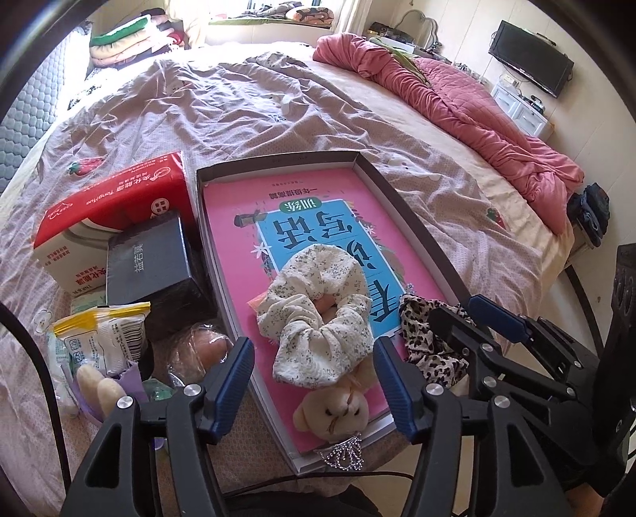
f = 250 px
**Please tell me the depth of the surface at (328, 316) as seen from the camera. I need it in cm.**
17.8 centimetres

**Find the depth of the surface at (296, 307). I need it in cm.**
15.3 centimetres

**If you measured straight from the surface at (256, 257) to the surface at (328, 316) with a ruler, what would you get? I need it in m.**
0.096 metres

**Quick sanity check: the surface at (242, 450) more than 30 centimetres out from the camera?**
nope

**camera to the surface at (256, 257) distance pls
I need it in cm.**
22.8 centimetres

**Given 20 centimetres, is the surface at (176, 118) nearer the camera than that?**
nope

